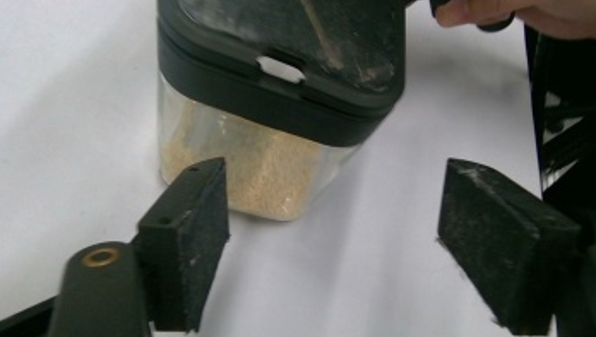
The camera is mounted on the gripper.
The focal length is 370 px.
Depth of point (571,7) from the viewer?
195 mm

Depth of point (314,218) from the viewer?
182 mm

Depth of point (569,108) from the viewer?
1176 mm

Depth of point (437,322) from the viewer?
176 mm

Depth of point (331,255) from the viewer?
175 mm

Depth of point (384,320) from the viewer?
168 mm

